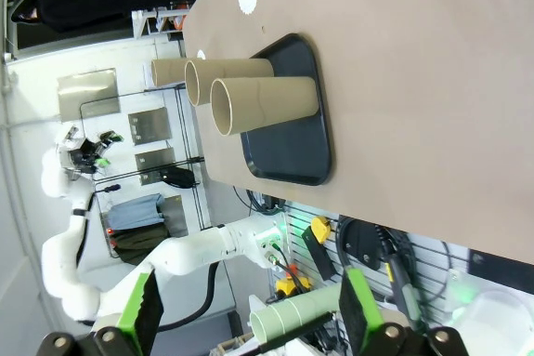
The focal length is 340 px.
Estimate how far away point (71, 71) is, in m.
3.834
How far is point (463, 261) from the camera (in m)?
0.463
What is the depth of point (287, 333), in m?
0.708
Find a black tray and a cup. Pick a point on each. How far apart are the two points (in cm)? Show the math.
Black tray: at (290, 151), depth ≈ 64.6 cm
Cup: at (246, 105), depth ≈ 45.7 cm
Offset across the image ≈ 9.8 cm
Depth offset = 64.6 - 45.7 = 18.9 cm
Total distance = sqrt(offset across the image^2 + depth offset^2) = sqrt(9.8^2 + 18.9^2) = 21.3 cm
